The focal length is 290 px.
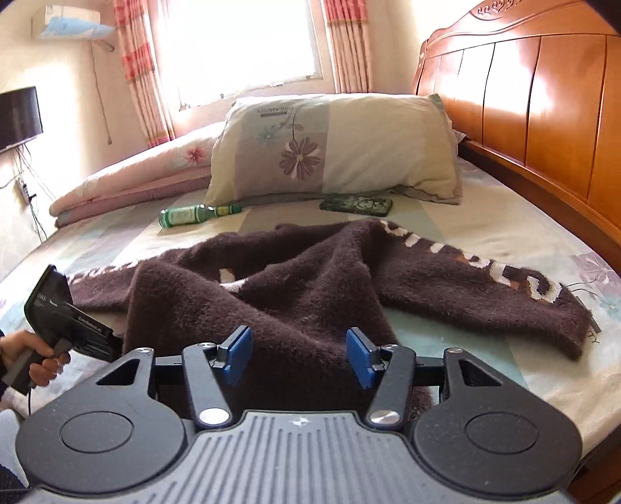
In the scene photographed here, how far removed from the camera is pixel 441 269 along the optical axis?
357 millimetres

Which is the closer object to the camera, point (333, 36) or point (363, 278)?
point (363, 278)

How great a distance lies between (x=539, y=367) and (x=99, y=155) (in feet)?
9.912

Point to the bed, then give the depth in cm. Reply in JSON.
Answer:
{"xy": [485, 233], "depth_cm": 46.0}

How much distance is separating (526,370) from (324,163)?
58.8cm

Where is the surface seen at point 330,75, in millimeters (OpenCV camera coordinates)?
(257, -1667, 2132)

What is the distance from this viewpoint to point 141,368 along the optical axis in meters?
0.071

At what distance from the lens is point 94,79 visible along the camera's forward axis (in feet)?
5.835

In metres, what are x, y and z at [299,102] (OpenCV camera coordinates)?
(-0.005, -0.434, 0.685)

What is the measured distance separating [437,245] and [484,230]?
0.151m

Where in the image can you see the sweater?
(295, 295)

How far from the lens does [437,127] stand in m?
0.629

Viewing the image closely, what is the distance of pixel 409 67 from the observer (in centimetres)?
185.4

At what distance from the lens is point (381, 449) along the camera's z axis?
0.047 meters

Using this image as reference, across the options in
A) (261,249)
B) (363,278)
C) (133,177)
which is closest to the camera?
(363,278)

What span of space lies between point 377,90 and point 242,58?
124.7 cm

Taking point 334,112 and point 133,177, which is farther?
point 133,177

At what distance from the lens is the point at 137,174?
3.180 ft

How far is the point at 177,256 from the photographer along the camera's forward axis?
483mm
